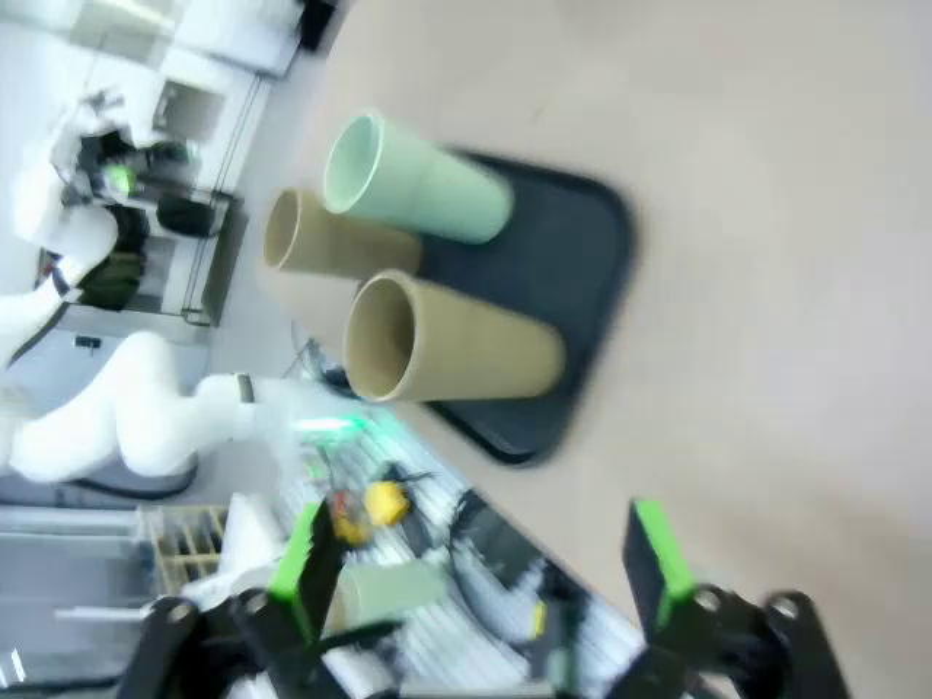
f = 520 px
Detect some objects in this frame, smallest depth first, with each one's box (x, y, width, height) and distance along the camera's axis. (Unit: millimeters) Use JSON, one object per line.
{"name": "light green cup", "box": [323, 111, 191, 132], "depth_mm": 368}
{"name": "tan cup", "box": [344, 269, 221, 133], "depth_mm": 397}
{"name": "black tray", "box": [419, 153, 216, 314], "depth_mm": 435}
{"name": "tan cup", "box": [264, 188, 158, 92], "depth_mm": 464}
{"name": "yellow object", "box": [364, 482, 47, 44], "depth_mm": 778}
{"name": "yellow object", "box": [333, 517, 38, 29], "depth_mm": 863}

